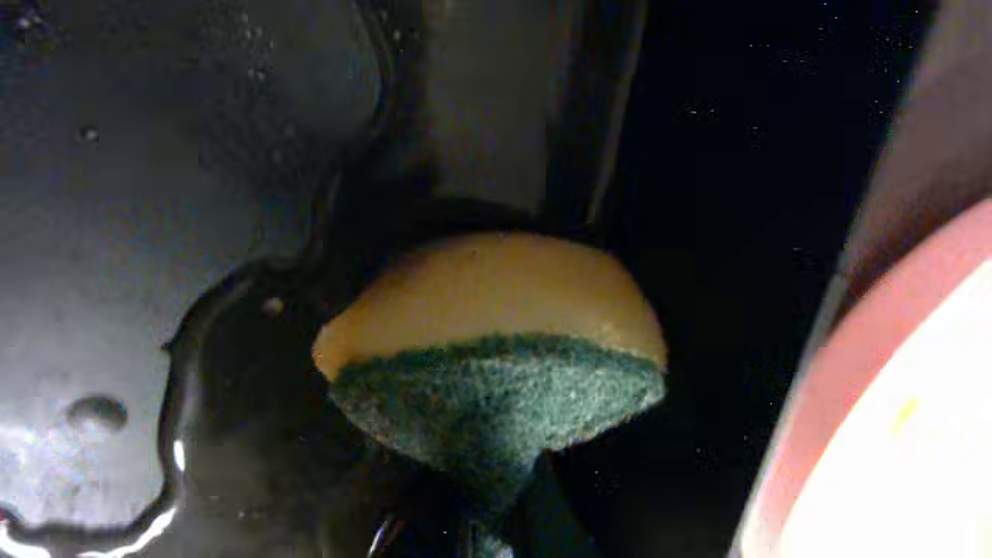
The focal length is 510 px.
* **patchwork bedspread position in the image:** Not in view.
* **sponge (x, y):** [489, 334]
